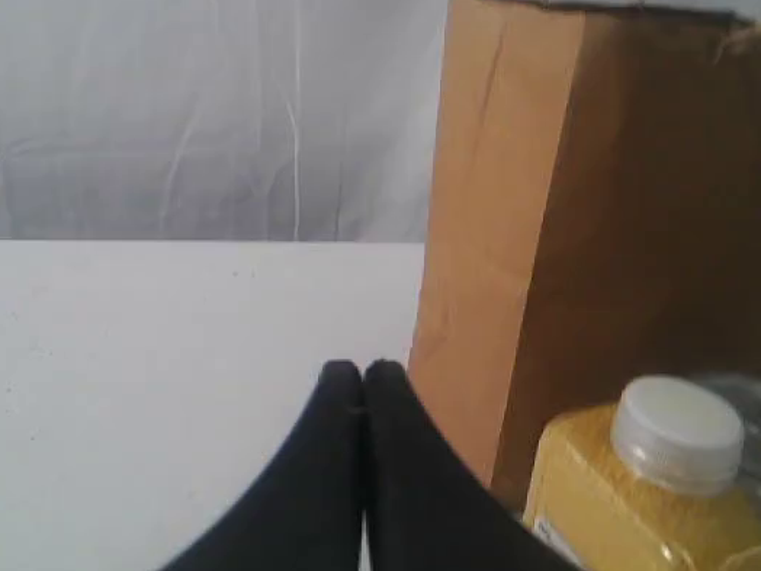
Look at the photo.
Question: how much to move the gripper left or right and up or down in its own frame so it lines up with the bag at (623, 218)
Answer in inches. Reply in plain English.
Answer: The sideways and vertical offset from the gripper's axis to the bag at (623, 218) is 5.2 inches to the right and 2.0 inches down.

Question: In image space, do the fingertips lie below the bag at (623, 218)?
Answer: Yes.

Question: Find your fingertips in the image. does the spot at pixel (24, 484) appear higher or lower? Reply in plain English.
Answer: In the image, the spot at pixel (24, 484) appears lower than the fingertips.

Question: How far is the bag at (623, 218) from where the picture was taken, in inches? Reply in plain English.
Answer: I'd say 14.0 inches.

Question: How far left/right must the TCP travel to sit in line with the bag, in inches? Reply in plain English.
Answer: 5.2 inches to the right to line up with the bag.

